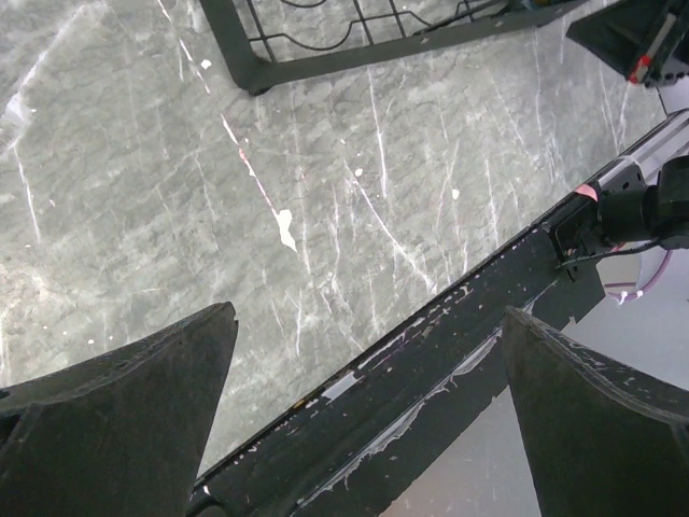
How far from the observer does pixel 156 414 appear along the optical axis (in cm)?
10.3

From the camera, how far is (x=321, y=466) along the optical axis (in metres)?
0.368

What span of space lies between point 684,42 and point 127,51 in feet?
1.267

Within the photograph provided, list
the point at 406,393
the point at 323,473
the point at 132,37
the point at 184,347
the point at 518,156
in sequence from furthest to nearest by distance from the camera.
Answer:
1. the point at 518,156
2. the point at 406,393
3. the point at 323,473
4. the point at 132,37
5. the point at 184,347

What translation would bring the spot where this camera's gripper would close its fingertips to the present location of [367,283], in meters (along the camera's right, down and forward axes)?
(0.013, 0.003, 0.249)

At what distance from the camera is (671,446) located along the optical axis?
0.057 m

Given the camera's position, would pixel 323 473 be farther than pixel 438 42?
No

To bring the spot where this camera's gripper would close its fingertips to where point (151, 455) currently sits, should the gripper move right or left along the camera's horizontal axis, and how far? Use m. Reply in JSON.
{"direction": "left", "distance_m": 0.048}

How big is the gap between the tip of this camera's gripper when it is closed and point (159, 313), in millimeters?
221

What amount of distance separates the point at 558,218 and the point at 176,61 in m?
0.411

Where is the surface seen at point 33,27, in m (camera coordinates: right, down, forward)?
(-0.193, -0.144, 0.306)

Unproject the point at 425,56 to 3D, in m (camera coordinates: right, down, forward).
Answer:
(0.079, -0.195, 0.443)

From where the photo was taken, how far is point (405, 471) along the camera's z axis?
0.397 m

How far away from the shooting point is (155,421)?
0.102 m

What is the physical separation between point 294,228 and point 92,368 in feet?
0.923

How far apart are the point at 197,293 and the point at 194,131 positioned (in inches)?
4.56

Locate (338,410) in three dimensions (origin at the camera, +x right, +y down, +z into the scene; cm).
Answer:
(-0.4, 12.4, 37.8)

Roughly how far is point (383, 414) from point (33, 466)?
1.153ft

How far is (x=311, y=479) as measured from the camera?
0.363 metres

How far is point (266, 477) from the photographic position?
34.9cm

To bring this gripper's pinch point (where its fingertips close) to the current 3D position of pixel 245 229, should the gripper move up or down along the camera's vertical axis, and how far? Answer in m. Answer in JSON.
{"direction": "up", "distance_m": 0.040}

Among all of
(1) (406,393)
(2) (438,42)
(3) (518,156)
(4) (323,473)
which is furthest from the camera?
(3) (518,156)

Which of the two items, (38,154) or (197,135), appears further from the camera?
(197,135)

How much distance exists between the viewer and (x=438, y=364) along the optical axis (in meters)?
0.423

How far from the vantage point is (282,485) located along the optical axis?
1.158 feet

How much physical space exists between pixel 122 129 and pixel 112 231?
0.069m

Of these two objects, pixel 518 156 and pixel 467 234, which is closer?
pixel 467 234
